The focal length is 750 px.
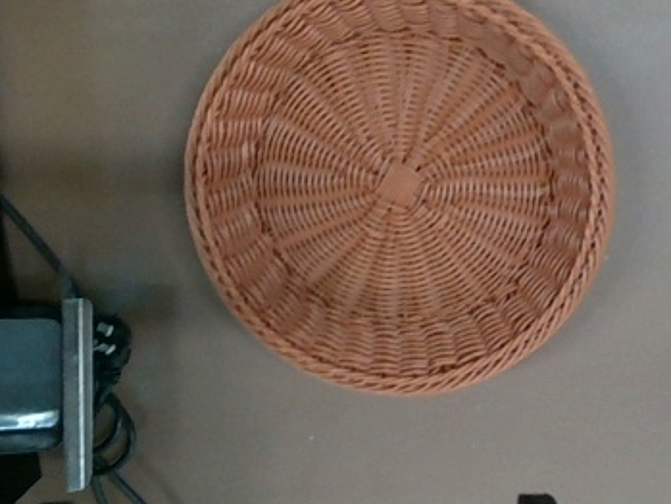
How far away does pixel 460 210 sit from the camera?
0.54 metres

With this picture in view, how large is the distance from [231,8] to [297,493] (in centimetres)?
39.5

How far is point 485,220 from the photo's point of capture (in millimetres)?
539

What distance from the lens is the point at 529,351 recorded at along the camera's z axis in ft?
1.70

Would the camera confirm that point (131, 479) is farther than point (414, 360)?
Yes

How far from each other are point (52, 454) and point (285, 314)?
267 millimetres

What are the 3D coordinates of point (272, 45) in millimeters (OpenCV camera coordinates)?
(-41, -138, 503)

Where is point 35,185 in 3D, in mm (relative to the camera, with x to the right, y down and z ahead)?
(-234, -52, 610)

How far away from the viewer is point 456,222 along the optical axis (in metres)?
0.54

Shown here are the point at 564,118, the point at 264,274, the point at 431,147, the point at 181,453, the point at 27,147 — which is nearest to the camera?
the point at 564,118

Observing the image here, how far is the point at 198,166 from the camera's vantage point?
1.729ft

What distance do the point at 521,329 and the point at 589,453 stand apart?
14.4cm

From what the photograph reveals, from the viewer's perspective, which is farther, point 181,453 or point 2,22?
point 181,453

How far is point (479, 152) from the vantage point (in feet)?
1.73

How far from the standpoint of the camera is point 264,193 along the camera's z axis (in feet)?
1.85

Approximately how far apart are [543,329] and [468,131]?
15.0 centimetres

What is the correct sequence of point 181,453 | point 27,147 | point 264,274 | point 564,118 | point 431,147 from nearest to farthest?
1. point 564,118
2. point 431,147
3. point 264,274
4. point 27,147
5. point 181,453

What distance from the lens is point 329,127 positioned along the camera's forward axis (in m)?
0.54

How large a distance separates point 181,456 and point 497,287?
30.9 cm

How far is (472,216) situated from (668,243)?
149 millimetres

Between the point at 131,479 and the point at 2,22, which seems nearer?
the point at 2,22

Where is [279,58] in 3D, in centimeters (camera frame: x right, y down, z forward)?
(-3.7, -13.2, 51.6)

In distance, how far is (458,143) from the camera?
527 mm
